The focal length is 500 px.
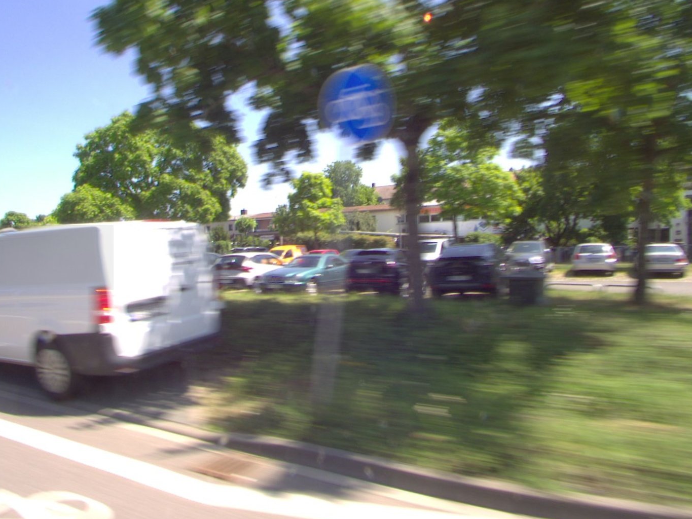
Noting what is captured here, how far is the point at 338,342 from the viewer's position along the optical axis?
20.1 feet

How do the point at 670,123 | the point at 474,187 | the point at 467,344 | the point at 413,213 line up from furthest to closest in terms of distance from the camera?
the point at 474,187
the point at 670,123
the point at 413,213
the point at 467,344

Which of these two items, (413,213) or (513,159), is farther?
(513,159)

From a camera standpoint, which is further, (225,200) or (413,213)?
(225,200)

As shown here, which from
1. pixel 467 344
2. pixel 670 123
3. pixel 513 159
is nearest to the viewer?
pixel 467 344

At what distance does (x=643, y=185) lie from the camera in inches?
458

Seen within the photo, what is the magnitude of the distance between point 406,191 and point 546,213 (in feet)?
112

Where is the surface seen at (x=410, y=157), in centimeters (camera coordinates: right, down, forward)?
(86, -134, 693)

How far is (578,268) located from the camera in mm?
24060

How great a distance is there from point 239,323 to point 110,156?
3867cm

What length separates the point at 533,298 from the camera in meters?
11.1

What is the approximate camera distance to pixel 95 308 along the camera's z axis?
189 inches

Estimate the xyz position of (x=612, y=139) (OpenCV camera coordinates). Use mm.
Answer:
(5793, -2537, 11581)

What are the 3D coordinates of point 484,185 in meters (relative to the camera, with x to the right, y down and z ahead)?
(7.89, -4.09, 29.62)

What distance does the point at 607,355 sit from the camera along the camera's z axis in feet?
16.2

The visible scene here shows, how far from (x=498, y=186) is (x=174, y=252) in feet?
83.1

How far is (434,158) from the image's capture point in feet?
101

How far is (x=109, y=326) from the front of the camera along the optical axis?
4.84 m

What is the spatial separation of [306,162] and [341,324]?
4123 mm

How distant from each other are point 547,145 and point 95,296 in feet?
37.2

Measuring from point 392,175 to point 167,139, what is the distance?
25.5 m

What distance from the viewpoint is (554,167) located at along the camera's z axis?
12.2 m

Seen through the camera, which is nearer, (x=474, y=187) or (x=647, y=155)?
(x=647, y=155)
